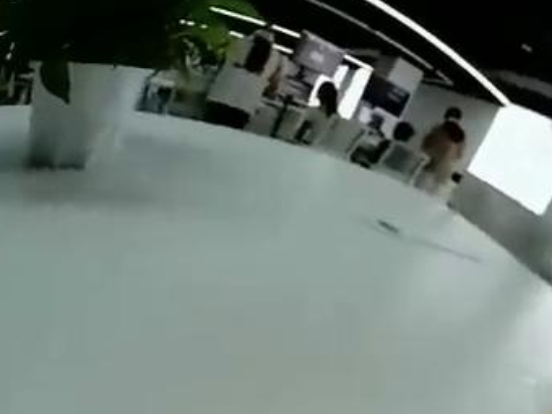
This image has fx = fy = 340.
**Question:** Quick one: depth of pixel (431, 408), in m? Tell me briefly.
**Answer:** Approximately 0.18 metres.

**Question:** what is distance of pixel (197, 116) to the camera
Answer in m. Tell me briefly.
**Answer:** I'd estimate 2.99 metres.

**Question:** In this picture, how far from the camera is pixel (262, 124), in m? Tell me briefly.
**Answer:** It's 3.07 metres away.

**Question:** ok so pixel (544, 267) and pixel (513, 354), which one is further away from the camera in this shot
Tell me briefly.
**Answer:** Probably pixel (544, 267).

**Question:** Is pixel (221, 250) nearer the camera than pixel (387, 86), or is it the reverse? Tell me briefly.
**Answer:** Pixel (221, 250) is nearer.

